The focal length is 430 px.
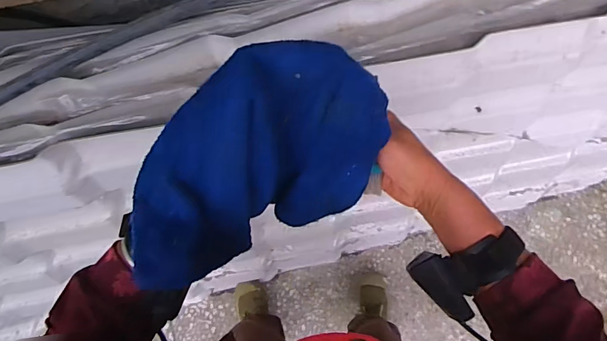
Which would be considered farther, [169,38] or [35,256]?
[35,256]

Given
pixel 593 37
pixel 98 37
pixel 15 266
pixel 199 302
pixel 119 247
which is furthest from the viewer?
pixel 199 302

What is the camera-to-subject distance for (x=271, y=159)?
1.162 ft

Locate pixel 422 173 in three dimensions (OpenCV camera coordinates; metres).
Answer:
(0.109, 0.003, 0.398)

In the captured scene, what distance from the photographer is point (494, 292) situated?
0.391 metres

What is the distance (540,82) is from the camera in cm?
85.1

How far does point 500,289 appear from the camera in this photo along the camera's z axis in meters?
0.387

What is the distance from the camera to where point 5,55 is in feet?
1.946

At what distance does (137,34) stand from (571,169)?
3.939 ft

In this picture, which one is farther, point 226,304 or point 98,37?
point 226,304

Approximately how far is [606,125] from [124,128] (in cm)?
109.8

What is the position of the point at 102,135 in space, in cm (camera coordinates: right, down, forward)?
(-30.3, -5.4, 65.4)

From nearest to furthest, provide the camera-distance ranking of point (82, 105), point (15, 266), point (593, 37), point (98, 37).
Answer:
point (98, 37), point (82, 105), point (593, 37), point (15, 266)

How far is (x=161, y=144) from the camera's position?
0.324 meters

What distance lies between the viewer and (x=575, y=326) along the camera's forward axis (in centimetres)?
35.8

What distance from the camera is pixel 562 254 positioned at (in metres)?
1.435

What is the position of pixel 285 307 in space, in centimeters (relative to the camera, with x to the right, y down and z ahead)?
(-5.7, 43.1, 136.2)

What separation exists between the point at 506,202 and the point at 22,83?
128.5cm

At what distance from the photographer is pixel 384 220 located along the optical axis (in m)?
1.243

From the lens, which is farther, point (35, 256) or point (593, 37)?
point (35, 256)

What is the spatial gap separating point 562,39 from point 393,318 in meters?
0.956

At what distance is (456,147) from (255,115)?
0.769m

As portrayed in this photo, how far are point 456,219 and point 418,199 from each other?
38 mm
